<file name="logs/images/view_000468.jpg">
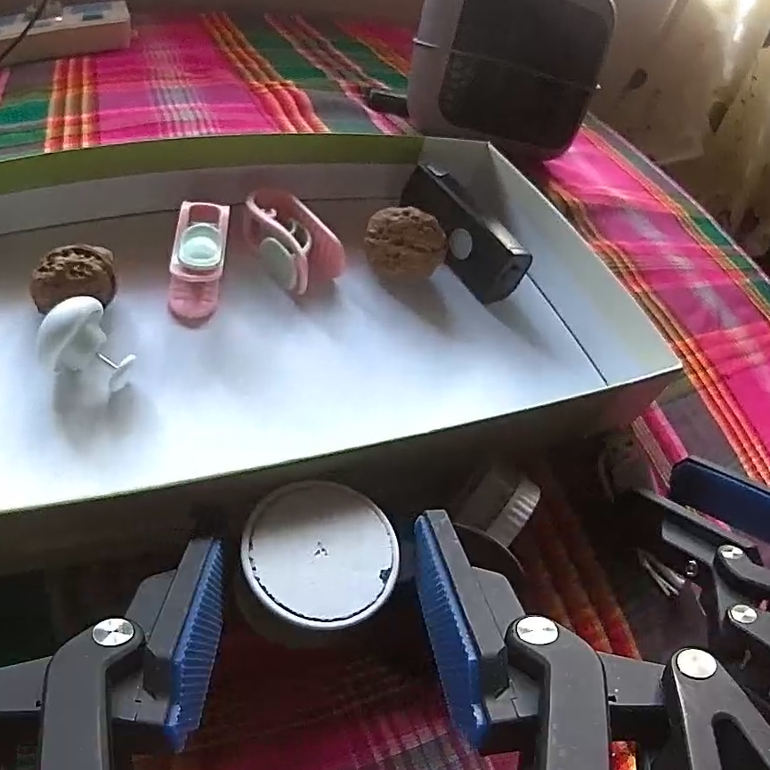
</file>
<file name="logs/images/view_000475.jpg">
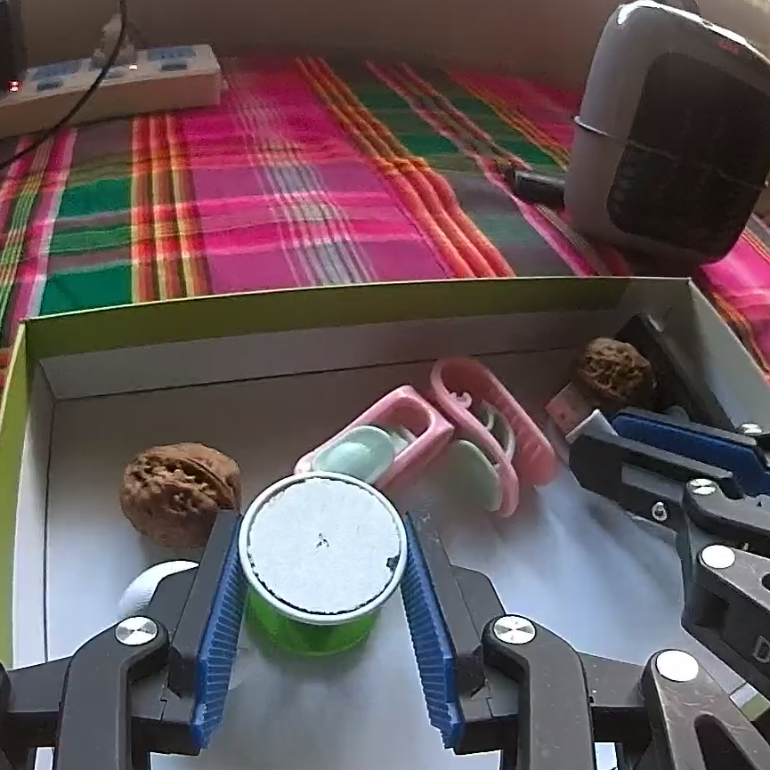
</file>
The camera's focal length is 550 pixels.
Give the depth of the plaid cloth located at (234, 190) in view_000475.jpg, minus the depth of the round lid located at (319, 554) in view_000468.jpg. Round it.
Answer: 14 cm
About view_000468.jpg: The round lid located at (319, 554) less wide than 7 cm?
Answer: yep
